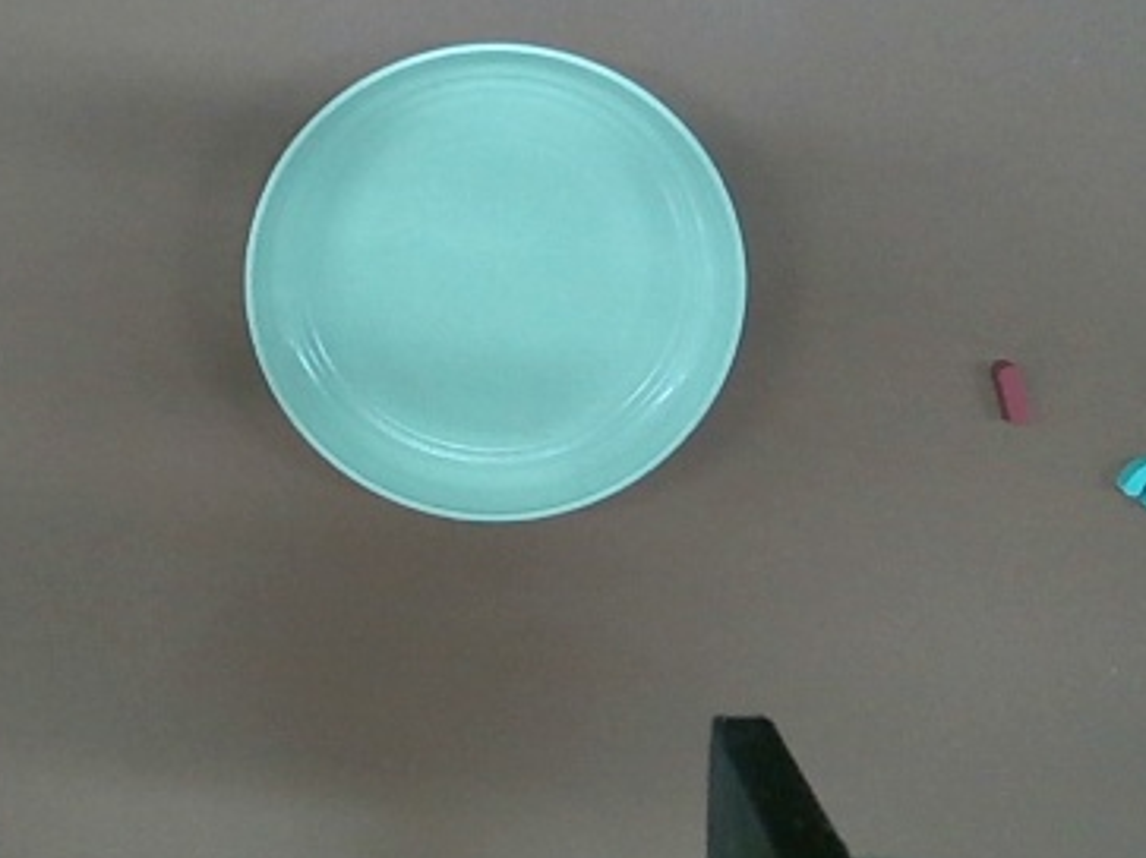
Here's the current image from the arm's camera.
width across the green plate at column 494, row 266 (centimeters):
19.6
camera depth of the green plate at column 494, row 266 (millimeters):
501
